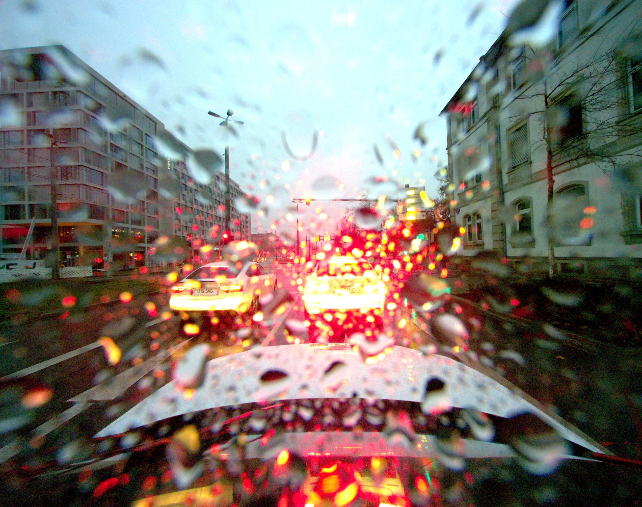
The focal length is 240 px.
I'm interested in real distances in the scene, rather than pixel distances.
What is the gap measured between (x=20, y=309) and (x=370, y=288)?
1053 cm

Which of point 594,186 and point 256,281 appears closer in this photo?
point 256,281

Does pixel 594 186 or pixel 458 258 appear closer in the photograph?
pixel 594 186

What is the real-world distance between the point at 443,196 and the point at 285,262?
33.4 m

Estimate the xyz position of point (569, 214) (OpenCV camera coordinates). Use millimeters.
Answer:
(10133, -1559, 9996)

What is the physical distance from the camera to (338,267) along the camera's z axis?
5.03 metres

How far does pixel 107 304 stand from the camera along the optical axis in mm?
7670

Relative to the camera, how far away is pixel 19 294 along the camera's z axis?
11.9 m

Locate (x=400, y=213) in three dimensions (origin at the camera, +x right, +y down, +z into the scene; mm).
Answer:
(5125, -2573, 16329)

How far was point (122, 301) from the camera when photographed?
831 centimetres

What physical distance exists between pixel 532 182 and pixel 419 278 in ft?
22.5

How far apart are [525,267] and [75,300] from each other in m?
19.4

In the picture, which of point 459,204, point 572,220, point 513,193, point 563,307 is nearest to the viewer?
point 563,307

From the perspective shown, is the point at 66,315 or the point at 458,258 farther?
the point at 458,258

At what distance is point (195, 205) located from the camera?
69.9 meters

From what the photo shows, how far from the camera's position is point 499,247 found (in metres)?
13.3

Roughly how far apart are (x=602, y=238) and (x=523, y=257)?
11.5 feet

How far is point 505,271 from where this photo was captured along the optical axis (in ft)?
42.5

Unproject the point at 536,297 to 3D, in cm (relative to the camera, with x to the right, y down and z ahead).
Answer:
(485, 102, 552)

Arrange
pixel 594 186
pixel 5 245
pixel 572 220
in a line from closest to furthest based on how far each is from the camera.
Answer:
pixel 594 186 → pixel 572 220 → pixel 5 245

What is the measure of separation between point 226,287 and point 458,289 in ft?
26.6

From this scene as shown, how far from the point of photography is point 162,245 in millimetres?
58436

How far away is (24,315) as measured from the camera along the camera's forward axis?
6.06 m
